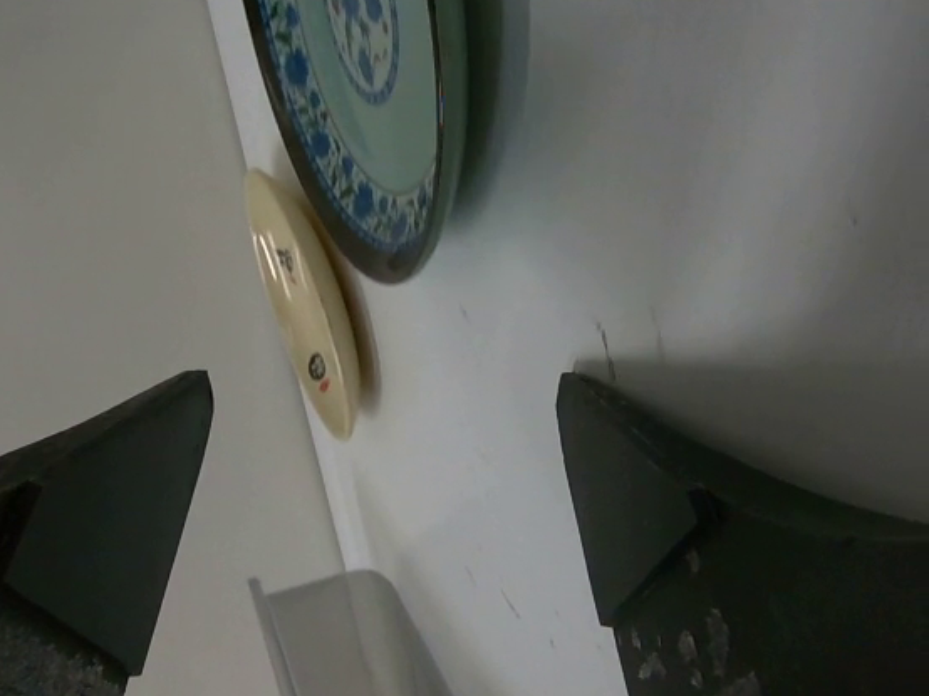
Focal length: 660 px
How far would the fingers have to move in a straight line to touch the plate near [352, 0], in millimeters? 112 mm
